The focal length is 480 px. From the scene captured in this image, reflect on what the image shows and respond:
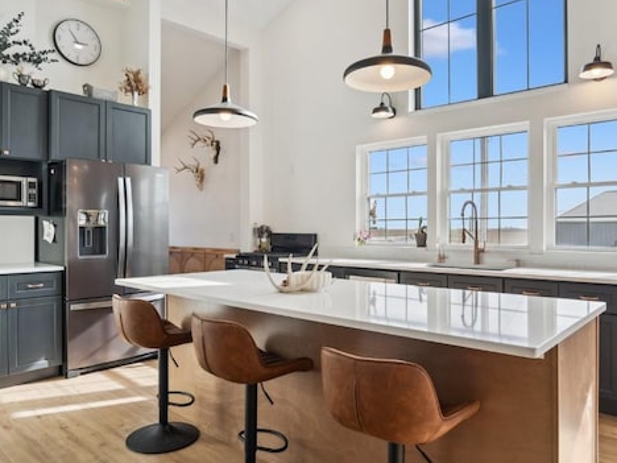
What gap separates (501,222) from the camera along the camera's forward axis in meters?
4.43

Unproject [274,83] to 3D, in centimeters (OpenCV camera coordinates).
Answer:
(-43, -193, 621)

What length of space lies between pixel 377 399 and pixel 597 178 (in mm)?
3299

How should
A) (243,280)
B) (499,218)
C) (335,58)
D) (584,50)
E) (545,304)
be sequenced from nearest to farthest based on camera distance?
(545,304) → (243,280) → (584,50) → (499,218) → (335,58)

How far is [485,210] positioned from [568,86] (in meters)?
1.28

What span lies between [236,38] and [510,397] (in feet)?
18.4

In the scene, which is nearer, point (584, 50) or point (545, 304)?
point (545, 304)

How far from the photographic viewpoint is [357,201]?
212 inches

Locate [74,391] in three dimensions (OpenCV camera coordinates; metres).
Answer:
(-1.83, 1.25, 3.80)

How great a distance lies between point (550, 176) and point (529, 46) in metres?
1.18

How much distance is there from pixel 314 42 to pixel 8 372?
15.1 feet

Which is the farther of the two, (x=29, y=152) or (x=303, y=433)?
(x=29, y=152)

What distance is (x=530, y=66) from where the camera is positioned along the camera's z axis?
4.14 metres

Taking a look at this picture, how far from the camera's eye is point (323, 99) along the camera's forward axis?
5.64m

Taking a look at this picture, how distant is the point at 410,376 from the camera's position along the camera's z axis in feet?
4.89

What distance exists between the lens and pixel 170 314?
3336 mm

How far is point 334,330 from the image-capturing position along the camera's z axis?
2.24m

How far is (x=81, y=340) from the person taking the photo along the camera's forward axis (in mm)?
4179

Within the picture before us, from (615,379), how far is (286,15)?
5.28 metres

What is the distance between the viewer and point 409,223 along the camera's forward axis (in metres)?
5.09

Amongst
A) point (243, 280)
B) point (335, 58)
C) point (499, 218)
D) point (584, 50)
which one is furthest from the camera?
point (335, 58)

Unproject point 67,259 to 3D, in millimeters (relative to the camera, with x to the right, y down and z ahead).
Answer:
(-2044, 234, 4109)
